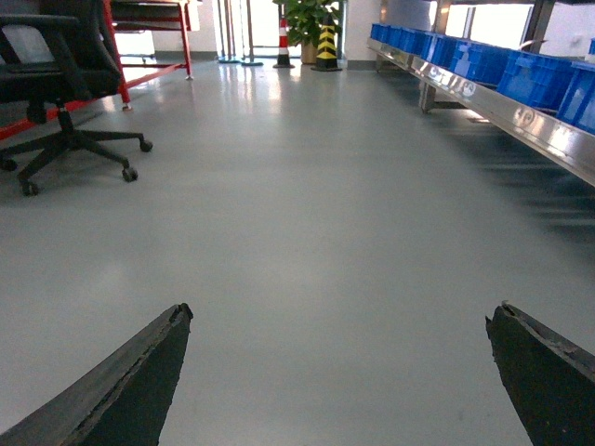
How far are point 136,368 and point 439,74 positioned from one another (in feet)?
7.15

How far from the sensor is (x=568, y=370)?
0.07 meters

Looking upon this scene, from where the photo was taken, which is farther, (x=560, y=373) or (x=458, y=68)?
(x=458, y=68)

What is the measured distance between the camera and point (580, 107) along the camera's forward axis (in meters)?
1.02

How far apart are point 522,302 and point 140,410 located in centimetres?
107.1

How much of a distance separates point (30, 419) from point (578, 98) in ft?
4.33

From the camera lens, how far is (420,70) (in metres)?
2.24

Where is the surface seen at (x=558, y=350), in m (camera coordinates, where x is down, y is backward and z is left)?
(0.025, -0.077, -0.053)

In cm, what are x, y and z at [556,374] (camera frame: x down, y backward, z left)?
(2.9, -7.5, -5.1)

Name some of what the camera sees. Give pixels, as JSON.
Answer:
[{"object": "green potted plant", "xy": [302, 17]}]

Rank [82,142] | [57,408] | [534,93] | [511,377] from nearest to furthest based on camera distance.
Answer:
[57,408] → [511,377] → [534,93] → [82,142]

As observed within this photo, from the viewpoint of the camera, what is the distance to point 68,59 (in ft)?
4.37

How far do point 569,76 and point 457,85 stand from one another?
60.9 cm

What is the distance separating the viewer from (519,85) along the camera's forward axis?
1.34 meters

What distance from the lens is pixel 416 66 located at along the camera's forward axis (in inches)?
91.09

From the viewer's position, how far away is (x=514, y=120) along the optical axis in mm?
1252

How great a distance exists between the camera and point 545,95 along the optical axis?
1210 millimetres

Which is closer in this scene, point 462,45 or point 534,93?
point 534,93
